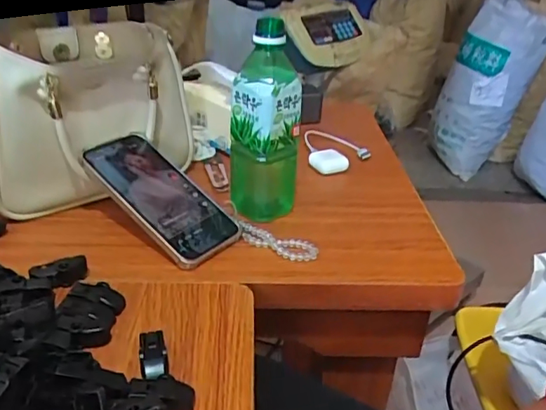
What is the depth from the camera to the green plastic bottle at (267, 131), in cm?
55.1
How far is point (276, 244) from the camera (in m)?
0.519
